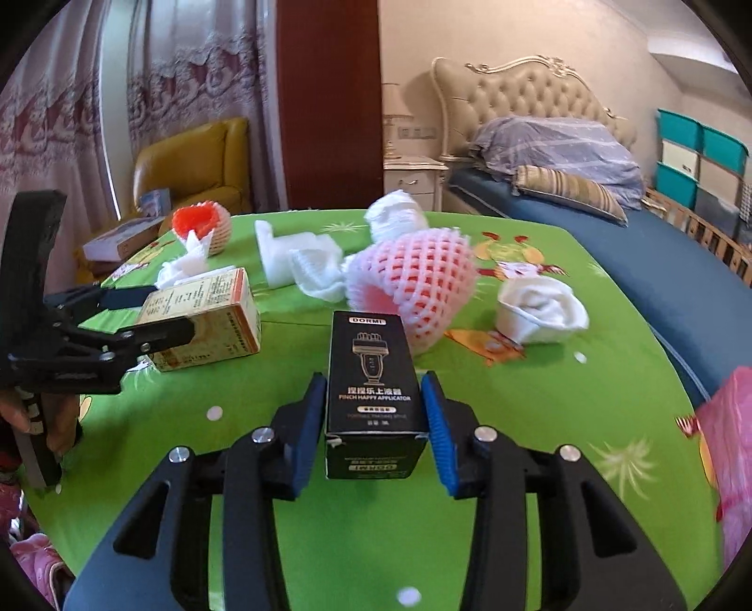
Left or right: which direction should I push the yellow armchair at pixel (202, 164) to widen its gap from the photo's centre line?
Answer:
left
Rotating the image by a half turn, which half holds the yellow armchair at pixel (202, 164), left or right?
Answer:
right
